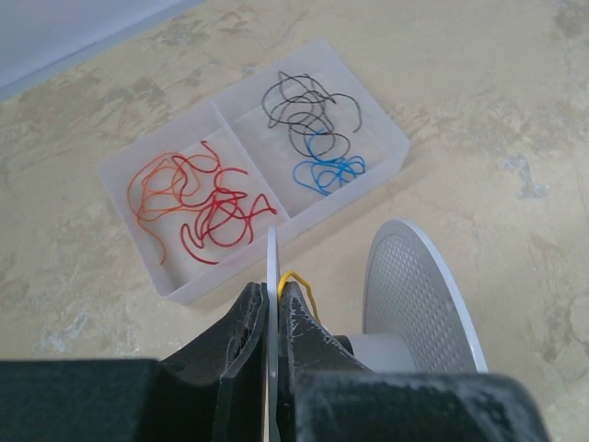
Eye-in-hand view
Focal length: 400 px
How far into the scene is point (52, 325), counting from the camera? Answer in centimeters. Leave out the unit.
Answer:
42.6
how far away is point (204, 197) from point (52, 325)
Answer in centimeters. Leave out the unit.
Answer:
21.4
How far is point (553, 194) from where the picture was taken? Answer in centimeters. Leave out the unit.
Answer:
42.4
